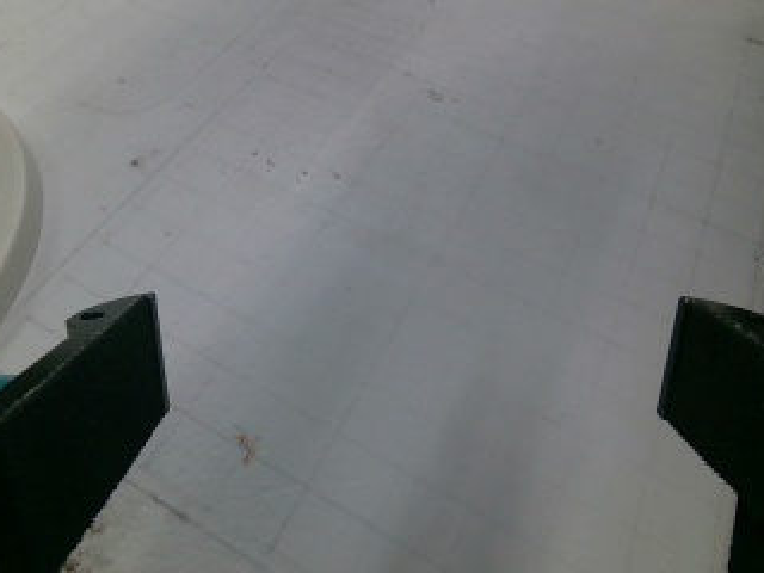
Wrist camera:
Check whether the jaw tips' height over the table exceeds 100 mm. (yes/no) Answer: No
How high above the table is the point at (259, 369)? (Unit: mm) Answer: About 0 mm
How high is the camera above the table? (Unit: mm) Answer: About 171 mm
